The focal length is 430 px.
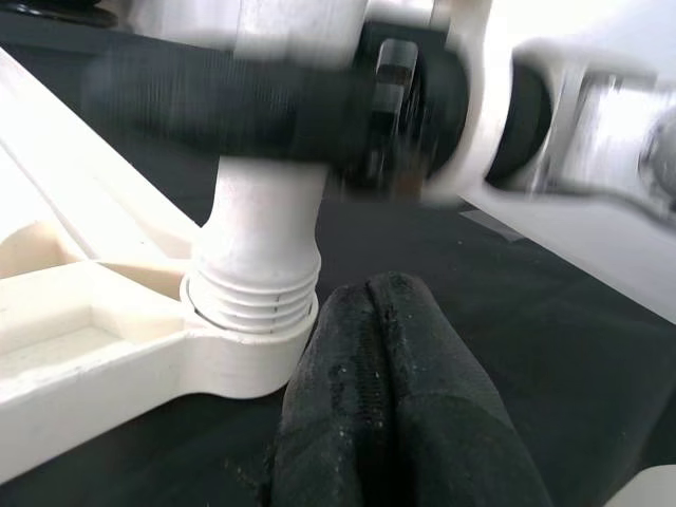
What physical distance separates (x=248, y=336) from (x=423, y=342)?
129 millimetres

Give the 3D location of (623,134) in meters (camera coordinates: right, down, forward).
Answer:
(0.103, -0.045, 0.151)

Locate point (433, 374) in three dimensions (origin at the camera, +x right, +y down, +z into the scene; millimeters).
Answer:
(14, 17, 63)

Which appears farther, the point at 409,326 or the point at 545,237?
the point at 545,237

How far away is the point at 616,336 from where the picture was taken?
373mm

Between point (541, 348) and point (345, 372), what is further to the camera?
point (541, 348)

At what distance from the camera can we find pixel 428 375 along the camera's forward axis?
6.3 cm

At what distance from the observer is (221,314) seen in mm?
181

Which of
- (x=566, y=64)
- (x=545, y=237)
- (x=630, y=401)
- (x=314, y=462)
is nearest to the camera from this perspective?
(x=314, y=462)

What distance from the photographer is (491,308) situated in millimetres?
350

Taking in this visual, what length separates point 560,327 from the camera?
35.8 cm

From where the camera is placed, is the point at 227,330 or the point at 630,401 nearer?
the point at 227,330

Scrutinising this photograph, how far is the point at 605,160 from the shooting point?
0.155m

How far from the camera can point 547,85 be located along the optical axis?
14.5 cm

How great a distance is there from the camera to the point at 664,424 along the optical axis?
30.9cm

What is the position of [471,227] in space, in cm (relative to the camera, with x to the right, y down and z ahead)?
(15.4, -3.5, 49.1)

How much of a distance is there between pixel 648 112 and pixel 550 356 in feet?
0.714

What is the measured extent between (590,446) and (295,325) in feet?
0.671

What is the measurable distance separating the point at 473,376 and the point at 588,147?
0.129m

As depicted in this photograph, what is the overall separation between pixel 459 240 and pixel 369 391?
0.411 metres

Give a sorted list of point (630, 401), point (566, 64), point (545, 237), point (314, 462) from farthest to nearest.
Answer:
point (545, 237), point (630, 401), point (566, 64), point (314, 462)

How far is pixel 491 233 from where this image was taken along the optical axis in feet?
1.608

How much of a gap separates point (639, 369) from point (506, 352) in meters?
0.130
